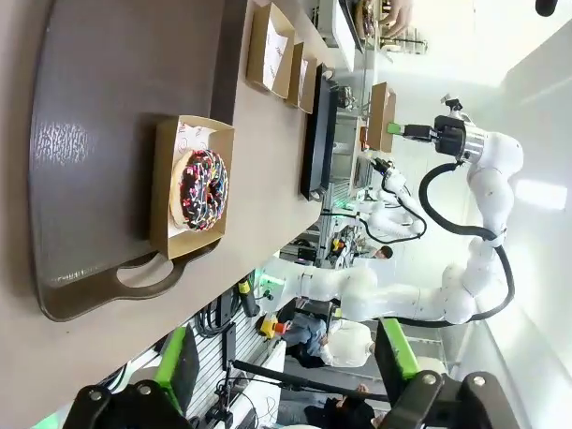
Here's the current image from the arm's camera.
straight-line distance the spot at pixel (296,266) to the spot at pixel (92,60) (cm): 99.9
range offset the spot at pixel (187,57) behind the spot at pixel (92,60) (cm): 12.3
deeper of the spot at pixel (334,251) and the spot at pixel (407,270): spot at pixel (407,270)
